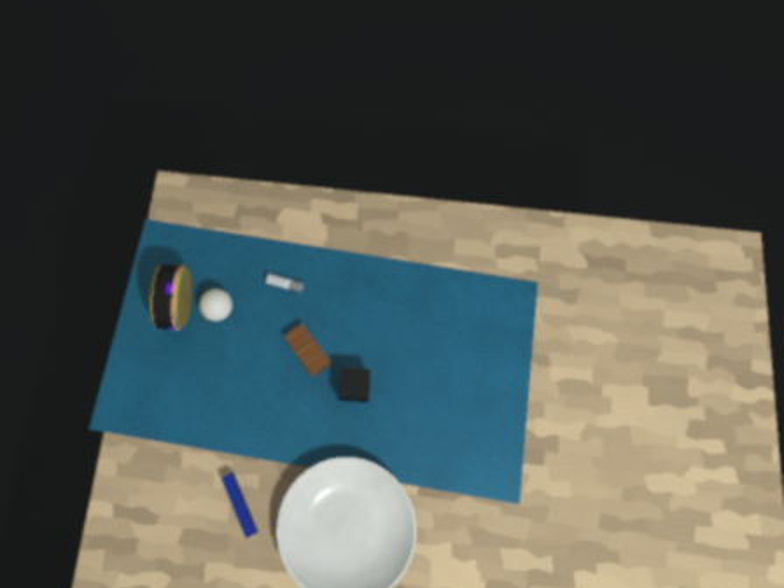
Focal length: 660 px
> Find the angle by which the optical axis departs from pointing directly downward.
~17 deg
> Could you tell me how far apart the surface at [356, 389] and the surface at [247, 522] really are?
~21 centimeters
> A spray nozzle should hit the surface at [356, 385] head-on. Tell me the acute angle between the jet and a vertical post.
~0 deg
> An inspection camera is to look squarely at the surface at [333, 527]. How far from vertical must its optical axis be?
~0 deg
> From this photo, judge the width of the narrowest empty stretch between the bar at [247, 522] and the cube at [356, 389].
~16 centimeters
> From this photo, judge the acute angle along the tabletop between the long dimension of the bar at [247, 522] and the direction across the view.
~63 deg
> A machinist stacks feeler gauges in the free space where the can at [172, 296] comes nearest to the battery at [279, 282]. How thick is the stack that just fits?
~10 centimeters
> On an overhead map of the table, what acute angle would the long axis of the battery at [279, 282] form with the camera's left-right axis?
~15 deg
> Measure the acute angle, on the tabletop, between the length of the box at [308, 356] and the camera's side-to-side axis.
~53 deg
